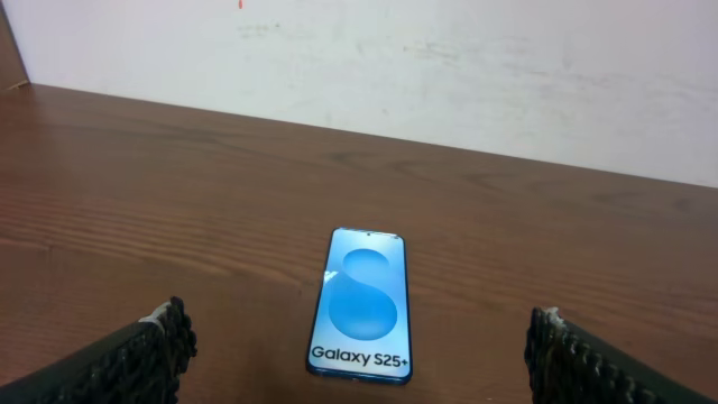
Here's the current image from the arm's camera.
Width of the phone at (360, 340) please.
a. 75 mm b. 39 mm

a

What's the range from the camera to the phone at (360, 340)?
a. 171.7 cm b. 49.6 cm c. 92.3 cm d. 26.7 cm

d

